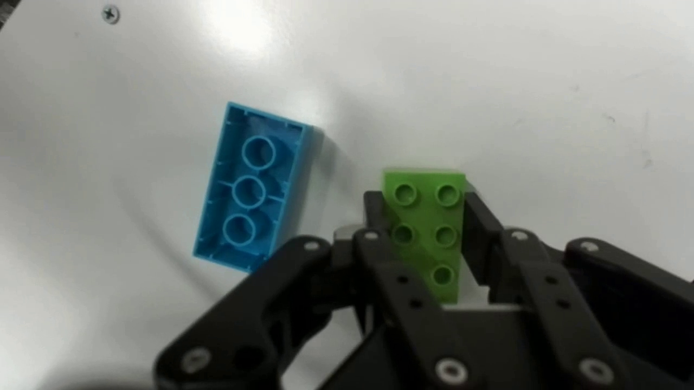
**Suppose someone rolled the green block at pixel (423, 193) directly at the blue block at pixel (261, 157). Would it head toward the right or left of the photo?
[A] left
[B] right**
A

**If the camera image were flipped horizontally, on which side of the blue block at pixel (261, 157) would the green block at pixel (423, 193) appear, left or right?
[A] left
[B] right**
A

